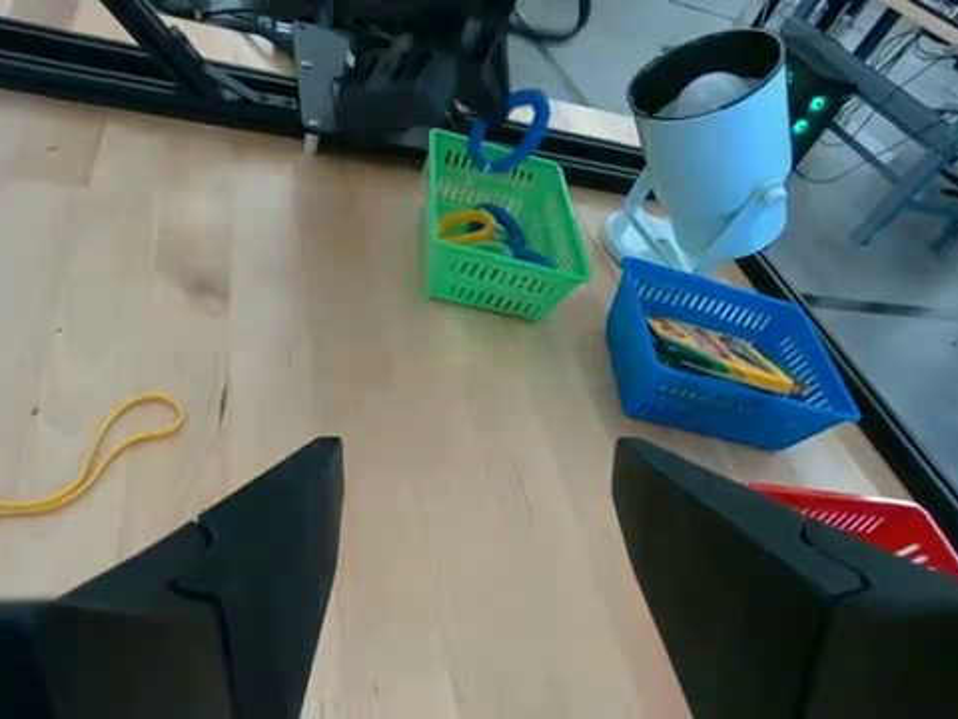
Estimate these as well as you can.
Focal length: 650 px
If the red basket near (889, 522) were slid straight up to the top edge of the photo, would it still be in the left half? No.
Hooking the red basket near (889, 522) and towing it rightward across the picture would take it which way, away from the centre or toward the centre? Away from the centre.
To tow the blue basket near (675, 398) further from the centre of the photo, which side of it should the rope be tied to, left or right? Right.
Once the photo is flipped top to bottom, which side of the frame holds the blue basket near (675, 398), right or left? Right.
